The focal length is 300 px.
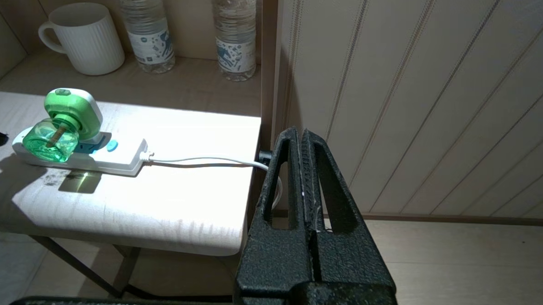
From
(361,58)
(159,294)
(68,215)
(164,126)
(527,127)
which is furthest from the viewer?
(159,294)

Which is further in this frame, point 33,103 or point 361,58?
point 361,58

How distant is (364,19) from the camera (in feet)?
1.76

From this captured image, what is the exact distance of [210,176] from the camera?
0.39 m

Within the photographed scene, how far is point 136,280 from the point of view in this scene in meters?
1.00

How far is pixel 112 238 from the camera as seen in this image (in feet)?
1.15

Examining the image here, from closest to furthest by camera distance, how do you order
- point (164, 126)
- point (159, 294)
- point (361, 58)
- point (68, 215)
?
1. point (68, 215)
2. point (164, 126)
3. point (361, 58)
4. point (159, 294)

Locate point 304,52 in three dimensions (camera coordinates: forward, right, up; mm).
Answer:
(599, 66, 202)

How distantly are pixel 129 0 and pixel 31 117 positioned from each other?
0.23 metres

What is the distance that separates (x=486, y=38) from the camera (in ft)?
1.80

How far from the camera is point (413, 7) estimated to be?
1.689 feet

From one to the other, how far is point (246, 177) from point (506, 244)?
1.13 m

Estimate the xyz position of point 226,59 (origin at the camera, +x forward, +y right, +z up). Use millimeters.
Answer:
(497, -76, 156)

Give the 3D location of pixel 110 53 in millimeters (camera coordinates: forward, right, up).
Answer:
(517, -280, 173)

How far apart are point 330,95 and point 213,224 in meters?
0.44

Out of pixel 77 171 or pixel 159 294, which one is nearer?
pixel 77 171

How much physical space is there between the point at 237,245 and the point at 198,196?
3.12 inches

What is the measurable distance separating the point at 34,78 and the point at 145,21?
22.7 cm

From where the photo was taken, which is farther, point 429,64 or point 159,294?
point 159,294

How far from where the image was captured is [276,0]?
30.6cm

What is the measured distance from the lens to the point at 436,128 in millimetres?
734

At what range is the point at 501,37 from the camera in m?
0.55

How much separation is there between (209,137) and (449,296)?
3.166ft
